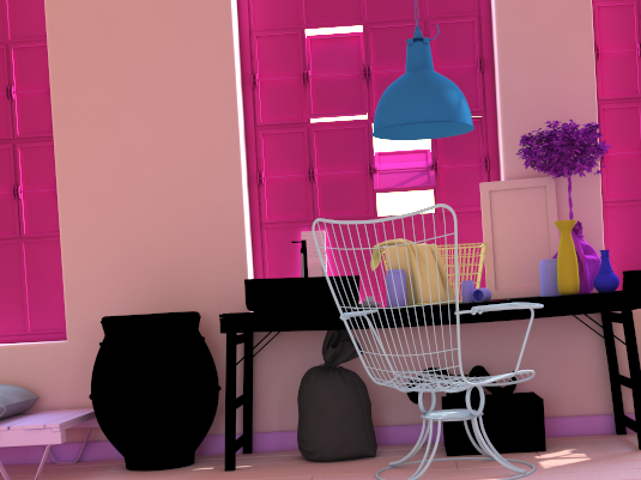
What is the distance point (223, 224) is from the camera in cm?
622

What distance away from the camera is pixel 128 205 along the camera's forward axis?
6.27 metres

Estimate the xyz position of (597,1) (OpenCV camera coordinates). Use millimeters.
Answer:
(1624, -1391, 6316)

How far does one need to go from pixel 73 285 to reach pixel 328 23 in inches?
85.0

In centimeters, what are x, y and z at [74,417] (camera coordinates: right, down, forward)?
(-132, 96, 571)

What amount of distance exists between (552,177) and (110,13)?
2710 mm

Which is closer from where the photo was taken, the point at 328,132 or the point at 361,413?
the point at 361,413

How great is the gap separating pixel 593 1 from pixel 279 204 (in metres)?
2.19

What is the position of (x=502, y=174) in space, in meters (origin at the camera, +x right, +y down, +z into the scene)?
(1.05, -0.38, 6.14)

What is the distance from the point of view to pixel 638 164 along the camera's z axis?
20.5 ft

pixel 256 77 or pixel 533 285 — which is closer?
pixel 533 285

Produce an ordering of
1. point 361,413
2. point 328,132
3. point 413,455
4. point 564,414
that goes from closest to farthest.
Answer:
point 413,455 < point 361,413 < point 564,414 < point 328,132

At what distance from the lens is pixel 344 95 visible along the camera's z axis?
20.9 feet

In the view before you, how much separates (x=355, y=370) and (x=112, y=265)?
155cm

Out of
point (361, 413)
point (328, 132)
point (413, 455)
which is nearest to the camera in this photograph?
point (413, 455)

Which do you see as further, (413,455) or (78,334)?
(78,334)

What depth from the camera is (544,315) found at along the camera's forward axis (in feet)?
17.6

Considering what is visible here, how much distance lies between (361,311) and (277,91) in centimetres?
187

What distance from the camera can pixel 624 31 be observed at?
20.7 feet

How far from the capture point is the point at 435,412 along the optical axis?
16.5ft

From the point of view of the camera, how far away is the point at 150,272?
6.24 metres

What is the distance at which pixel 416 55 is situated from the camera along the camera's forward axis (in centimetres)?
548

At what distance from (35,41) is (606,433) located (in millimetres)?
4104
